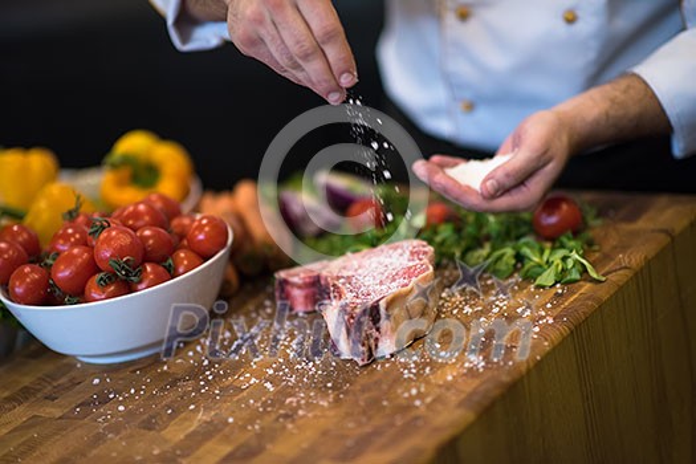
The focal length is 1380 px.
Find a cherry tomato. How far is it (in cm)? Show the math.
Location: (118, 248)
Edge pixels: (94, 249), (143, 247)
Apparent size = sqrt((143 - 94)**2 + (249 - 247)**2) = 49 px
True size ~ 3.8 cm
Distance from the camera = focal length * true size / apparent size = 1380 * 3.8 / 49 = 107.0 cm
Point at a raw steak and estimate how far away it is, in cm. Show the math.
Location: (367, 297)
Edge pixels: (276, 300), (436, 293)
Apparent size = sqrt((436 - 276)**2 + (300 - 293)**2) = 160 px
True size ~ 12.4 cm
Distance from the camera = focal length * true size / apparent size = 1380 * 12.4 / 160 = 107.0 cm
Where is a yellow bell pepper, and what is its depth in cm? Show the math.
Location: (145, 169)
Edge pixels: (104, 176), (190, 161)
Apparent size = sqrt((190 - 104)**2 + (176 - 161)**2) = 87 px
True size ~ 9.5 cm
Distance from the camera = focal length * true size / apparent size = 1380 * 9.5 / 87 = 150.7 cm
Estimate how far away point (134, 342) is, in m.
1.10
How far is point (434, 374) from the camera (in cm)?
99.7
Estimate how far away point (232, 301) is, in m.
1.21
